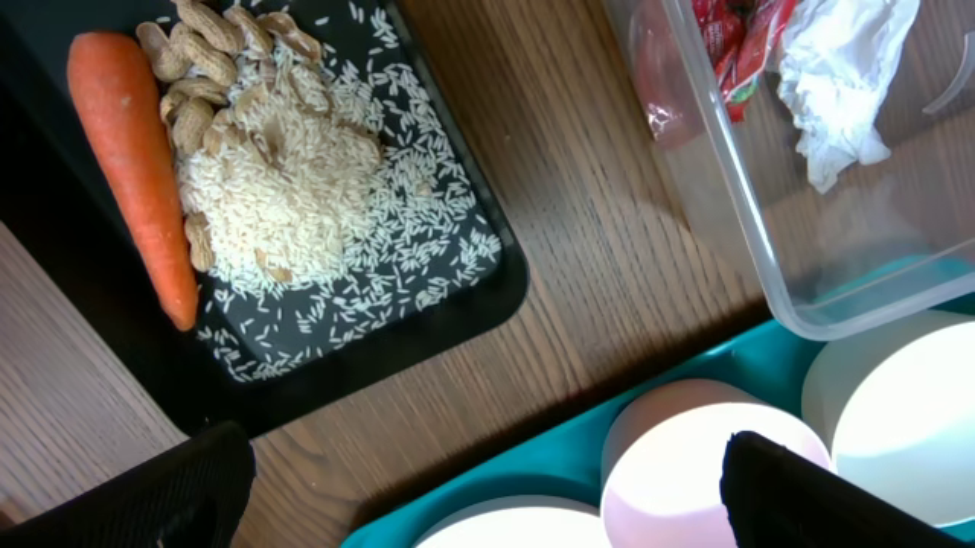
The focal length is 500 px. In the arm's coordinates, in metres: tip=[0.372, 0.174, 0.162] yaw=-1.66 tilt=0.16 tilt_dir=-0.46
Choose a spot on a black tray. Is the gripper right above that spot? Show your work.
Black tray: at (456, 289)
Spot straight below the gripper: (469, 243)
Error right in the image ≈ -0.007 m
Error up in the image ≈ -0.025 m
Image right, in the arm's axes = (cos(yaw), sin(yaw)) = (cos(-1.66), sin(-1.66)) = (-0.089, -0.996)
Image up, in the arm's axes = (-sin(yaw), cos(yaw)) = (0.996, -0.089)
Move = error right × image right + error up × image up = -0.007 × (-0.089, -0.996) + (-0.025) × (0.996, -0.089) = (-0.024, 0.009) m
New position = tip + move = (0.372, 0.174) + (-0.024, 0.009) = (0.348, 0.183) m
Distance to move = √((-0.024)² + 0.009²) = 0.026 m
Lined up (within 0.02 m)? 0.026 ≥ 0.02, so no
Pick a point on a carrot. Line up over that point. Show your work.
Carrot: at (137, 168)
Spot straight below the gripper: (469, 243)
Error right in the image ≈ -0.144 m
Error up in the image ≈ 0.039 m
Image right, in the arm's axes = (cos(yaw), sin(yaw)) = (cos(-1.66), sin(-1.66)) = (-0.089, -0.996)
Image up, in the arm's axes = (-sin(yaw), cos(yaw)) = (0.996, -0.089)
Move = error right × image right + error up × image up = -0.144 × (-0.089, -0.996) + 0.039 × (0.996, -0.089) = (0.052, 0.140) m
New position = tip + move = (0.372, 0.174) + (0.052, 0.140) = (0.424, 0.314) m
Distance to move = √(0.052² + 0.140²) = 0.149 m
Already lined up (within 0.02 m)? 0.149 ≥ 0.02, so no
